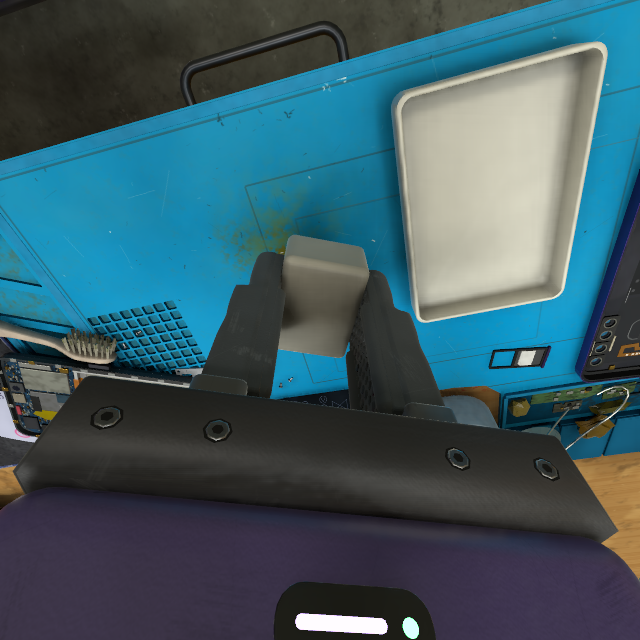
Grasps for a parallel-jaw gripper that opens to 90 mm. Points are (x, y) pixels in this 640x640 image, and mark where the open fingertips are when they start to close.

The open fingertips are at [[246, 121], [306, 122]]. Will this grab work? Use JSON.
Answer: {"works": false, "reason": "misses"}

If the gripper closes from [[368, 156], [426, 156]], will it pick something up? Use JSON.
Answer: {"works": true}

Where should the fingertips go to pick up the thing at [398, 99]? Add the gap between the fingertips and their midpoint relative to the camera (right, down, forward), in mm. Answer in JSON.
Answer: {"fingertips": [[354, 247], [459, 181]], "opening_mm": 57, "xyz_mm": [41, -51, 172]}

